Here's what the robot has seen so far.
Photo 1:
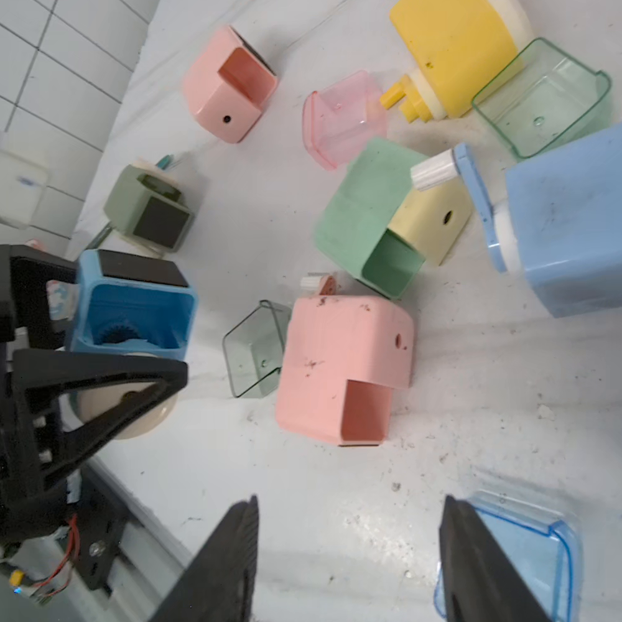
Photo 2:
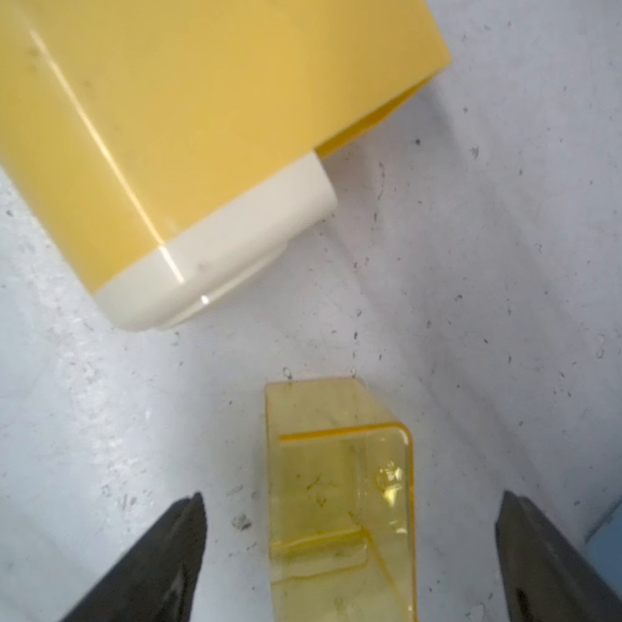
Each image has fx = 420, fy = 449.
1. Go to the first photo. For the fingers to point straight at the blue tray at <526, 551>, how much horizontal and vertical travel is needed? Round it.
Right by 9 cm, down by 12 cm.
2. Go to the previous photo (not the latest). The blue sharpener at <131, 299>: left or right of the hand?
Left.
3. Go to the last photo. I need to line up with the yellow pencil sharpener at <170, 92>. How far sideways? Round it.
Left by 3 cm.
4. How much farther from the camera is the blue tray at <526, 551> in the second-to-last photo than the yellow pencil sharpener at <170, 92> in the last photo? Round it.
14 cm.
